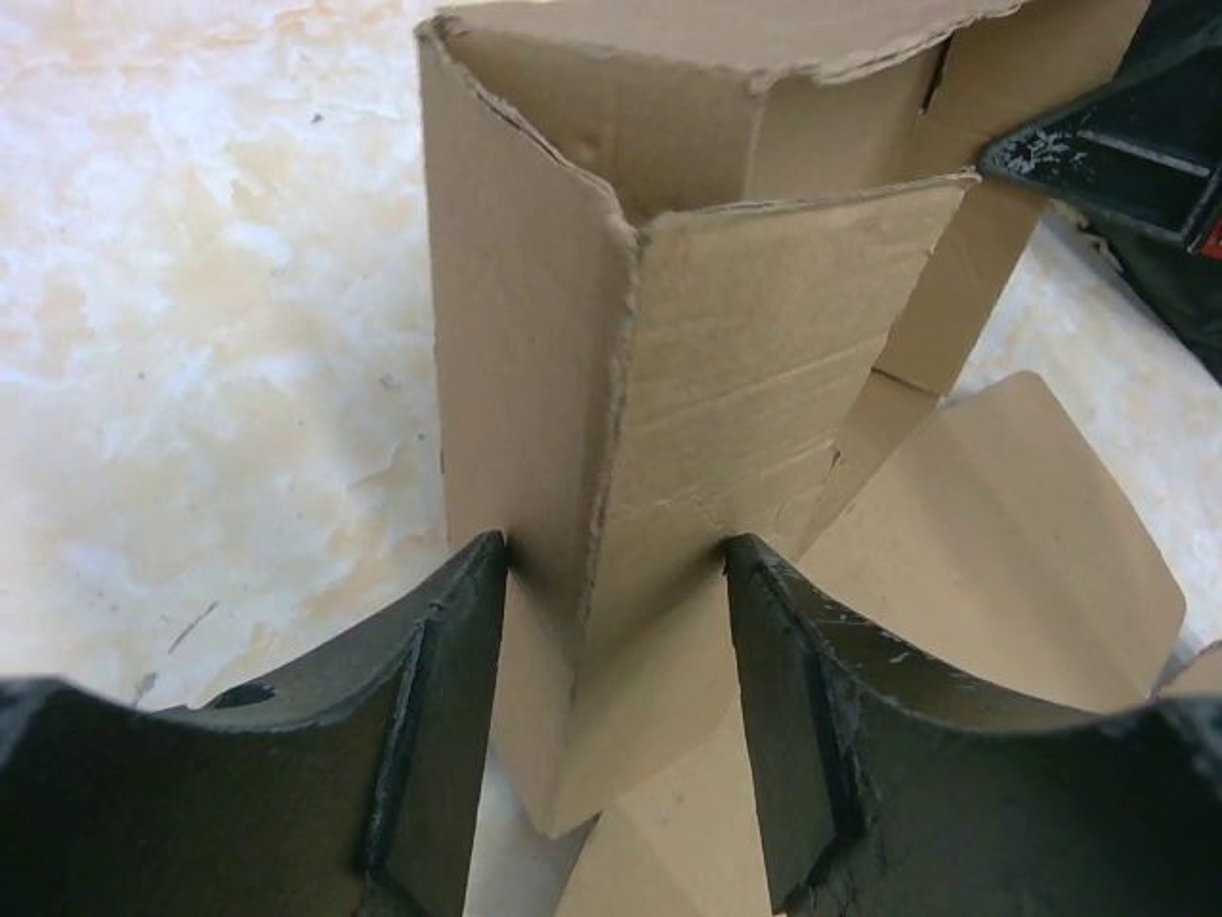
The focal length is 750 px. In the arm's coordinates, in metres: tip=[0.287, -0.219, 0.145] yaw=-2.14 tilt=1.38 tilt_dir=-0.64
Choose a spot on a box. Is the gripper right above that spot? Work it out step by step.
Box: pixel (638, 266)
Spot straight below the gripper: (625, 555)
Error right in the picture: about -0.022 m
Error up in the picture: about 0.008 m
Picture right, in the arm's axes = (cos(yaw), sin(yaw)) = (cos(-2.14), sin(-2.14)) = (-0.539, -0.842)
Picture up, in the arm's axes = (-sin(yaw), cos(yaw)) = (0.842, -0.539)
Move = error right * picture right + error up * picture up = -0.022 * (-0.539, -0.842) + 0.008 * (0.842, -0.539) = (0.019, 0.014) m
New position = tip + move = (0.287, -0.219) + (0.019, 0.014) = (0.306, -0.205) m
Distance to move = sqrt(0.019^2 + 0.014^2) = 0.024 m
Lined up (within 0.02 m)? 0.024 >= 0.02, so no
